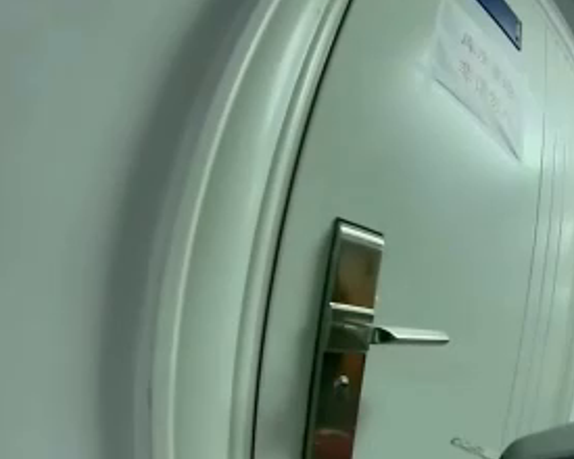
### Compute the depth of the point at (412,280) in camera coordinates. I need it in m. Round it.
Somewhere near 0.42 metres.

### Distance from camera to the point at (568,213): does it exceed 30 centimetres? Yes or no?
Yes.

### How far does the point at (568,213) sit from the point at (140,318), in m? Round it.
I get 1.00 metres.

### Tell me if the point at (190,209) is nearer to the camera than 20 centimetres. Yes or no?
No.

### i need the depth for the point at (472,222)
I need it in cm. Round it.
Maybe 49 centimetres.

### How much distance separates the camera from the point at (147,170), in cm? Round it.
31 centimetres or so.

